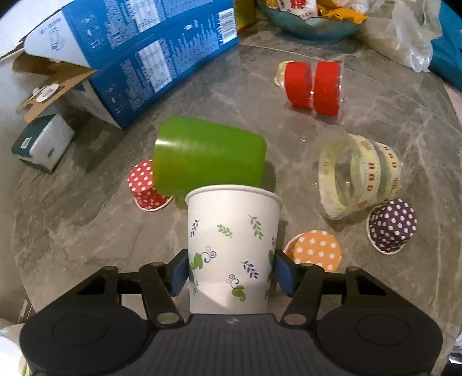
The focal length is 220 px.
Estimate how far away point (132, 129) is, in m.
0.27
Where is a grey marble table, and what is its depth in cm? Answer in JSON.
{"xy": [86, 231], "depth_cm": 21.1}
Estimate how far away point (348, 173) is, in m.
0.20
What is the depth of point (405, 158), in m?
0.20
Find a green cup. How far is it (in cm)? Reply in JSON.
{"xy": [208, 159], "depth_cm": 15.5}
